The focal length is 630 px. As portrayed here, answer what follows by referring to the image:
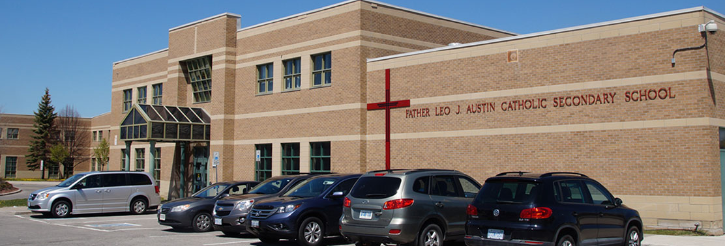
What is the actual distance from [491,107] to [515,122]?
37.6 inches

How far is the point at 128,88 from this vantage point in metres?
39.8

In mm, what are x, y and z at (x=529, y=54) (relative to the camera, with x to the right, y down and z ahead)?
(5030, -2068, 18893)

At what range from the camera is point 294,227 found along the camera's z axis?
514 inches

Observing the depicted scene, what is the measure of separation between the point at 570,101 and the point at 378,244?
27.7ft

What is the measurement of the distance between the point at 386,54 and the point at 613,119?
32.5ft

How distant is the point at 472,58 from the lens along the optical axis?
66.7 feet

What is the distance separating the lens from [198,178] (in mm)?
31998

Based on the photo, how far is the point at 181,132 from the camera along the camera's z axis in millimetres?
29733

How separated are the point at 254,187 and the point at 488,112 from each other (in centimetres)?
772

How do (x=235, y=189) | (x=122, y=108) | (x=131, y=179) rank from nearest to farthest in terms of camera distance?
(x=235, y=189) → (x=131, y=179) → (x=122, y=108)

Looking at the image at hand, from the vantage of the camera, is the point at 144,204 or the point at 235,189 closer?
the point at 235,189

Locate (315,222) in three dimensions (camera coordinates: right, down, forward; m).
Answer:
(-1.01, 2.14, 13.46)

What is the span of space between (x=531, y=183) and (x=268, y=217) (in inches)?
230

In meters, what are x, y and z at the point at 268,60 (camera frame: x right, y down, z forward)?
(-4.12, -2.75, 27.66)

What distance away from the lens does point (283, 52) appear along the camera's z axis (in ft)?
88.3

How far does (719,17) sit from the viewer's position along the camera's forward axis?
15919 mm

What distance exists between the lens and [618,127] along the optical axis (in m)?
16.8

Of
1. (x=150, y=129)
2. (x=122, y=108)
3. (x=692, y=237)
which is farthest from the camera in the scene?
(x=122, y=108)

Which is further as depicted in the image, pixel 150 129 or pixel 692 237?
pixel 150 129

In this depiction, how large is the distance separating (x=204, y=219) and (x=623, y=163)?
1137 centimetres

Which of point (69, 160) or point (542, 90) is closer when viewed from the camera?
point (542, 90)

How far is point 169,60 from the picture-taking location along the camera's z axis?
111 ft
